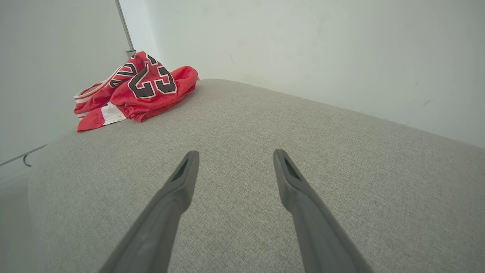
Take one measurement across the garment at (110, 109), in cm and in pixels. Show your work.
True size ≈ 21.6 cm
Endpoints: (77, 131), (168, 71)
Size in pixels = √((168 - 77)² + (131 - 71)²) = 109 px
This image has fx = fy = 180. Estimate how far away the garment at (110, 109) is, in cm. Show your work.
Depth = focal length · true size / size in pixels = 180 · 21.6 / 109 = 35.7 cm
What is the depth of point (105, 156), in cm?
28.1
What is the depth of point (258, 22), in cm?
56.2
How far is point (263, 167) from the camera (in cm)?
22.1
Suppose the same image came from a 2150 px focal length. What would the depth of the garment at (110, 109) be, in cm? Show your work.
Depth = focal length · true size / size in pixels = 2150 · 21.6 / 109 = 426.1 cm
